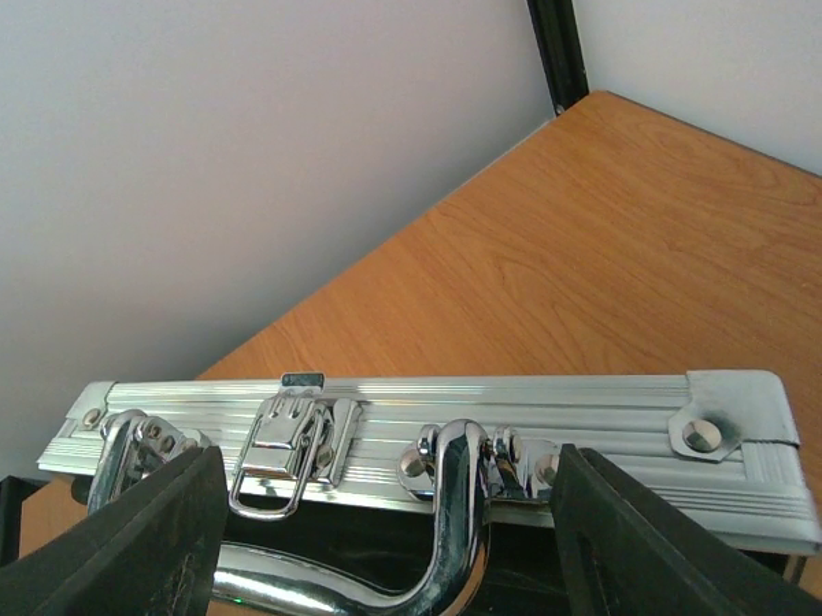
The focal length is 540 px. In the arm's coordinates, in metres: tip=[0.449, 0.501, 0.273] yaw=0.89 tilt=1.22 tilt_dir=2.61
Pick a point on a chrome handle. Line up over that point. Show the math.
Chrome handle: pixel (459, 534)
Where the gripper would land: (427, 512)
Offset right in the picture ≈ 0.009 m
Offset up in the picture ≈ -0.008 m
Picture right, in the arm's axes = (cos(yaw), sin(yaw)) = (cos(0.89), sin(0.89)) = (0.629, 0.777)
Picture up, in the arm's axes = (-sin(yaw), cos(yaw)) = (-0.777, 0.629)
Move = offset right · picture right + offset up · picture up = 0.009 · (0.629, 0.777) + (-0.008) · (-0.777, 0.629) = (0.012, 0.002) m
New position = tip + move = (0.449, 0.501) + (0.012, 0.002) = (0.461, 0.503) m
Length of the move = √(0.012² + 0.002²) = 0.012 m
Lined up to begin with (within 0.02 m)? 0.012 < 0.02, so yes
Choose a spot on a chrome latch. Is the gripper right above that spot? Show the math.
Chrome latch: pixel (287, 459)
Where the gripper would land: (427, 512)
Offset right in the picture ≈ -0.033 m
Offset up in the picture ≈ 0.015 m
Picture right, in the arm's axes = (cos(yaw), sin(yaw)) = (cos(0.89), sin(0.89)) = (0.629, 0.777)
Picture up, in the arm's axes = (-sin(yaw), cos(yaw)) = (-0.777, 0.629)
Move = offset right · picture right + offset up · picture up = -0.033 · (0.629, 0.777) + 0.015 · (-0.777, 0.629) = (-0.032, -0.016) m
New position = tip + move = (0.449, 0.501) + (-0.032, -0.016) = (0.417, 0.485) m
Length of the move = √((-0.032)² + (-0.016)²) = 0.036 m
Lined up (within 0.02 m)? 0.036 ≥ 0.02, so no
